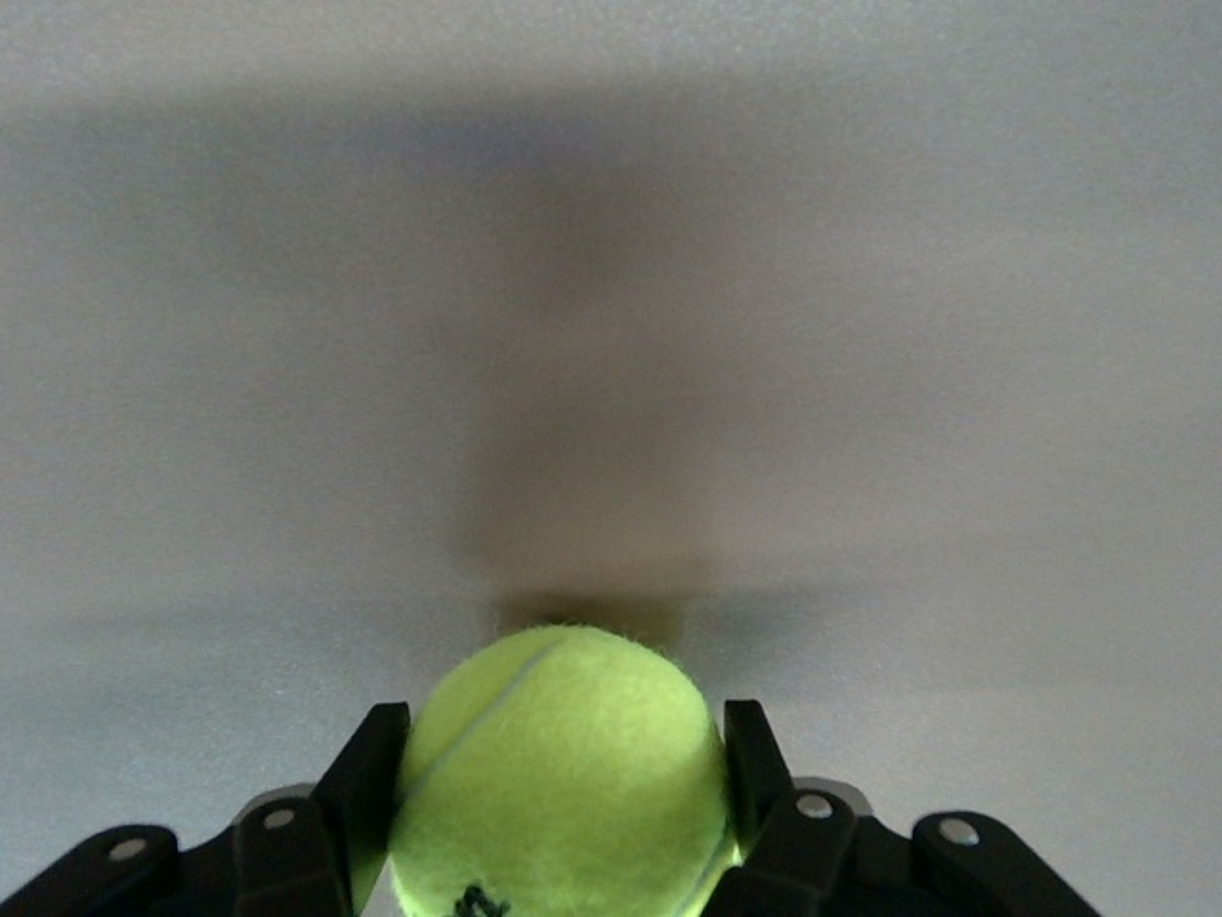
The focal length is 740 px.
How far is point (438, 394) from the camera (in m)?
0.139
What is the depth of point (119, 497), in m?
0.153
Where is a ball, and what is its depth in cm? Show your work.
Location: (554, 736)
Opposite edges: (400, 771), (726, 771)
Size in the image = 726 − 400 = 326 px
Real size ≈ 5.8 cm
Distance from the camera = focal length × real size ÷ size in the image = 740 × 5.8 ÷ 326 = 13.2 cm
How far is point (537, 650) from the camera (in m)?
0.137
